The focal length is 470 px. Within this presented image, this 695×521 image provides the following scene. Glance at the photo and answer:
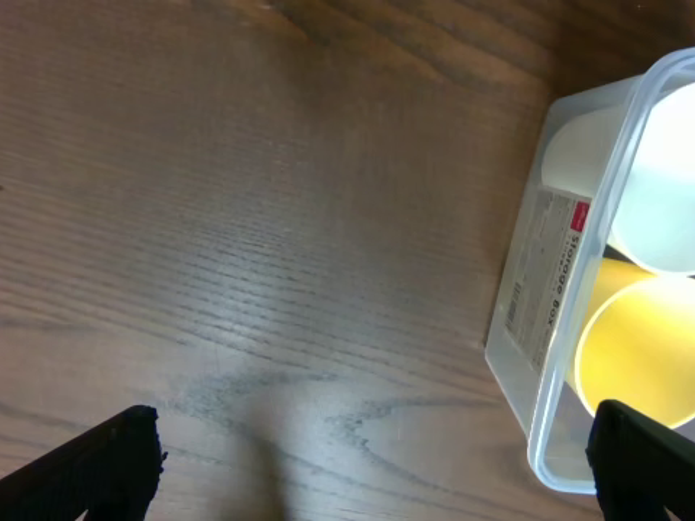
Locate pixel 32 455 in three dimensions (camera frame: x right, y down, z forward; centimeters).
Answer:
(-19.3, 11.9, 29.3)

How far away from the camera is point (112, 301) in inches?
10.62

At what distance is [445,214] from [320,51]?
11.0 cm

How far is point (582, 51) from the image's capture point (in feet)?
0.812

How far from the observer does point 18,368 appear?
0.277 metres

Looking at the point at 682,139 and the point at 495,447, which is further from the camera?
the point at 495,447

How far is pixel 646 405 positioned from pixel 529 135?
15.1 centimetres

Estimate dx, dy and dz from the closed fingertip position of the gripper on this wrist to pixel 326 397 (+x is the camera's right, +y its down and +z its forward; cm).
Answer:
(-1.6, 5.2, 20.0)

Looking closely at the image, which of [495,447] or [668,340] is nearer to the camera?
[668,340]

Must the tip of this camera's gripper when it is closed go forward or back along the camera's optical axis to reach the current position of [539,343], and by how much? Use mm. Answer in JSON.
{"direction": "forward", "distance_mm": 111}

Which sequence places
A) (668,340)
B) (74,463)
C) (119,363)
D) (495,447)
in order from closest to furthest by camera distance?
(74,463), (668,340), (119,363), (495,447)

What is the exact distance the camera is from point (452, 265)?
10.88 inches

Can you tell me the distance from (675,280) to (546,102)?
4.56 inches

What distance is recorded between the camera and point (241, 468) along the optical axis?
305 millimetres

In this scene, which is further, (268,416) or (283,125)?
(268,416)

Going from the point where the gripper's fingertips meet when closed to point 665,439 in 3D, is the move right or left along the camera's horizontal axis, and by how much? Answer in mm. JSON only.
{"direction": "right", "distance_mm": 48}

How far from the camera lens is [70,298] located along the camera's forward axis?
26.8cm

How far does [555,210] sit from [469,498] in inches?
8.65

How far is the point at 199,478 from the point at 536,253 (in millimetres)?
249

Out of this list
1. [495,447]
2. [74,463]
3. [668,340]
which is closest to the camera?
[74,463]

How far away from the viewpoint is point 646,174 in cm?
18.8

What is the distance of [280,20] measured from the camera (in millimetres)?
236

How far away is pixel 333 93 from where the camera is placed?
24.7cm

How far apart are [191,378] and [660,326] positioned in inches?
10.29

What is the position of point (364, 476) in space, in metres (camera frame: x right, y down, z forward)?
(0.011, 0.145, 0.313)

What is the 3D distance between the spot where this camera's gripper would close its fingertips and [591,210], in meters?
0.132

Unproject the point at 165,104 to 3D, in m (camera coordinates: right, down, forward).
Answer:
(-0.093, -0.080, 0.244)
